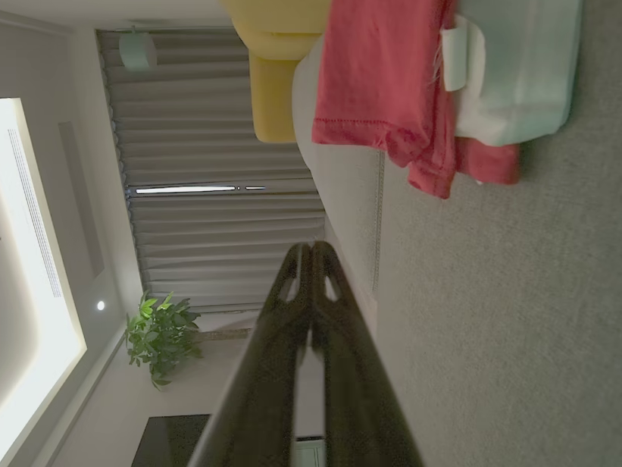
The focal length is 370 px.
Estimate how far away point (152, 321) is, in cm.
338.5
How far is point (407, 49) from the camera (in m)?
0.177
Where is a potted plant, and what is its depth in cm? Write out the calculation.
Pixel: (162, 337)
Edge pixels: (129, 363), (189, 310)
Span in pixels = √((189 − 129)² + (363 − 310)²) = 80 px
Actual span ≈ 75.0 cm
Depth = focal length × actual span ÷ span in pixels = 370 × 75.0 ÷ 80 = 346.9 cm
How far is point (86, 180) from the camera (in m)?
3.566
